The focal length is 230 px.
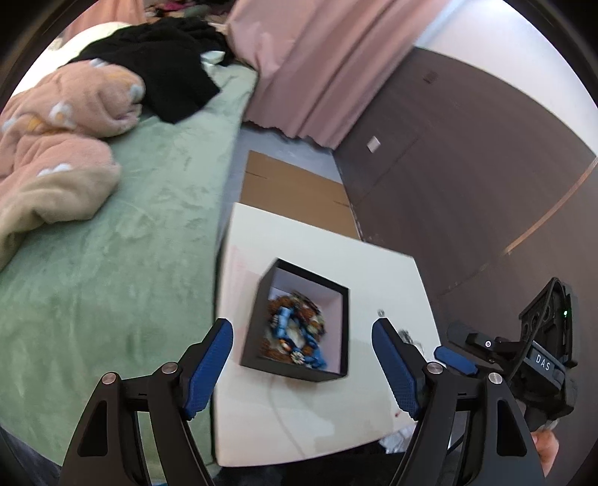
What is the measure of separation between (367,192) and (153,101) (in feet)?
3.885

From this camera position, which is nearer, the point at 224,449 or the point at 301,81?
the point at 224,449

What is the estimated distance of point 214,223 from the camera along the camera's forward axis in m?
0.317

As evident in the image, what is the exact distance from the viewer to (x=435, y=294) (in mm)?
781

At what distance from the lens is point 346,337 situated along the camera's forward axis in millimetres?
251

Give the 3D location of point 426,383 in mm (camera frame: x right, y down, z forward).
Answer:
(45, 45, 65)

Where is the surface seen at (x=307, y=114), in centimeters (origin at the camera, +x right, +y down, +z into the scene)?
(4.5, -97.7, 133.4)

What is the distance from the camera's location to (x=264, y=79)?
0.983m

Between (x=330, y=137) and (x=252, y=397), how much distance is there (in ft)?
5.728

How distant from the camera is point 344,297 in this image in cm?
28.5

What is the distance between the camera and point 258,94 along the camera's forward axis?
1086 mm

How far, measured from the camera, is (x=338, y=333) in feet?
0.863

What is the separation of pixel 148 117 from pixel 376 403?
0.691m

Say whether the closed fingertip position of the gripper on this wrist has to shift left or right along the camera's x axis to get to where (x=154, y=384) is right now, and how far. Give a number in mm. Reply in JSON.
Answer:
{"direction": "left", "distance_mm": 51}

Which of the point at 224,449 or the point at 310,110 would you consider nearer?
the point at 224,449

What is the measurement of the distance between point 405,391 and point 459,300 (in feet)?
2.683

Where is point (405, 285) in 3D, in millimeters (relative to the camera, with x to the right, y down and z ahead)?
(224, 56, 454)

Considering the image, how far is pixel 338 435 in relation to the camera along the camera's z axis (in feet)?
0.724

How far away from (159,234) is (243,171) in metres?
0.962

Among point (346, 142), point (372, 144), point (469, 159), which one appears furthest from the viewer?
point (346, 142)

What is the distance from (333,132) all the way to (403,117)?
1.928 feet

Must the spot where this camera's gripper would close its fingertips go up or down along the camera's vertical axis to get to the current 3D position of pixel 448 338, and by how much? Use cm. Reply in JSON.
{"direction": "down", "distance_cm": 2.9}

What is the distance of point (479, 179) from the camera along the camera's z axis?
2.138 ft

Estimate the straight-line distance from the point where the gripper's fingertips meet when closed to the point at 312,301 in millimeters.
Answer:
182

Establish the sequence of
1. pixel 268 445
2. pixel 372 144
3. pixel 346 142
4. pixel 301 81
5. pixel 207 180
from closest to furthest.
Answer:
pixel 268 445
pixel 207 180
pixel 301 81
pixel 372 144
pixel 346 142

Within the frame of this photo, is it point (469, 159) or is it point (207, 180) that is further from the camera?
point (469, 159)

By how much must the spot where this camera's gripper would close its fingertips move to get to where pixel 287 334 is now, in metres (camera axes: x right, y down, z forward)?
(-0.015, 0.051, 0.125)
